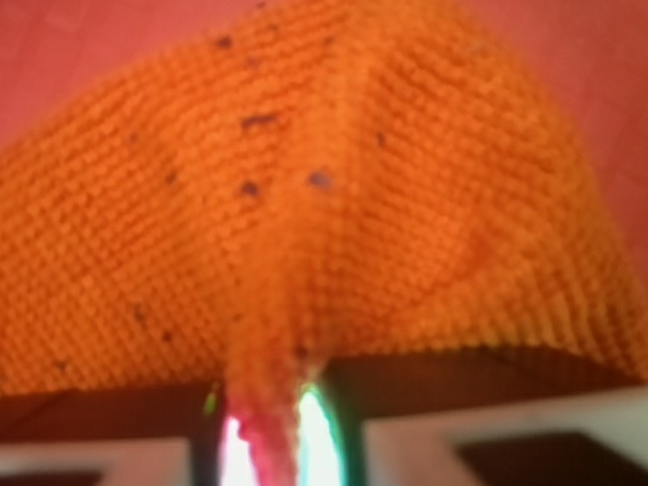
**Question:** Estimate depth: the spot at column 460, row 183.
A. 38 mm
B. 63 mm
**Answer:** B. 63 mm

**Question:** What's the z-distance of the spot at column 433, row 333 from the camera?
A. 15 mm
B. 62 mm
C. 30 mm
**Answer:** B. 62 mm

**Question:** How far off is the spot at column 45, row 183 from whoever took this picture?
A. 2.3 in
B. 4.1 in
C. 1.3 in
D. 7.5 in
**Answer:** A. 2.3 in

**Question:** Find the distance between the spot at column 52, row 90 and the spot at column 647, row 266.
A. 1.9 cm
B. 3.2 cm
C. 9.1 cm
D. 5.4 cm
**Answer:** C. 9.1 cm

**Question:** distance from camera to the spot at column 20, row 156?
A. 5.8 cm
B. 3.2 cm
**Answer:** A. 5.8 cm

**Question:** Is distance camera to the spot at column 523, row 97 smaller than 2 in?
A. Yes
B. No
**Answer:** B. No

